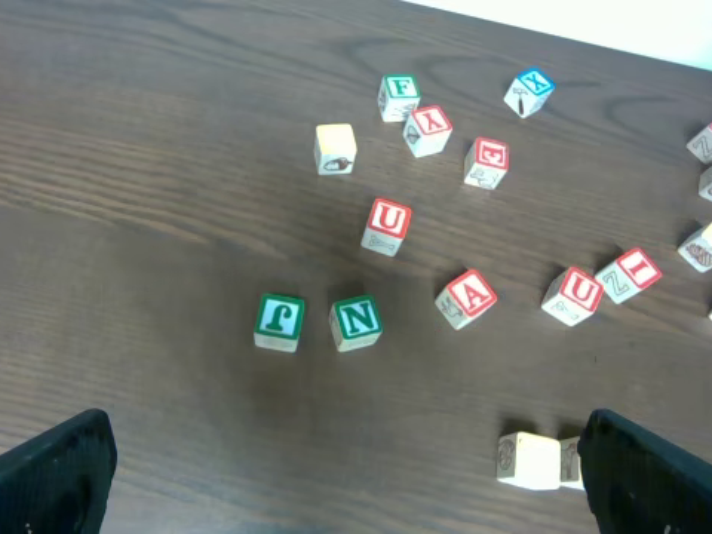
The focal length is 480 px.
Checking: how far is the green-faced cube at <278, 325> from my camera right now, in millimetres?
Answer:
326
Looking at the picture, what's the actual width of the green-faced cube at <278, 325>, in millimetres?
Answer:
30
